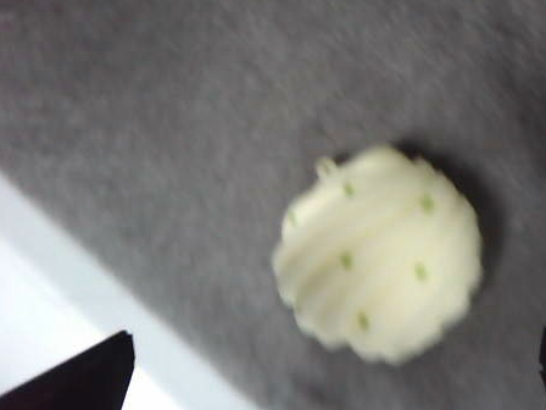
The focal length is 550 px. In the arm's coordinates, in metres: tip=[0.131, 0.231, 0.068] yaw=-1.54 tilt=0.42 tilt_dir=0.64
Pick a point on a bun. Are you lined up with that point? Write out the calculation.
Bun: at (378, 251)
Where the gripper would land: (360, 325)
Offset right in the picture ≈ 0.005 m
Offset up in the picture ≈ 0.020 m
Picture right, in the arm's axes = (cos(yaw), sin(yaw)) = (cos(-1.54), sin(-1.54)) = (0.031, -1.000)
Picture up, in the arm's axes = (-sin(yaw), cos(yaw)) = (1.000, 0.031)
Move = offset right · picture right + offset up · picture up = 0.005 · (0.031, -1.000) + 0.020 · (1.000, 0.031) = (0.020, -0.004) m
New position = tip + move = (0.131, 0.231) + (0.020, -0.004) = (0.151, 0.227) m
Distance to move = √(0.020² + (-0.004)²) = 0.02040 m
Lined up (within 0.02 m)? 0.02040 ≥ 0.02, so no
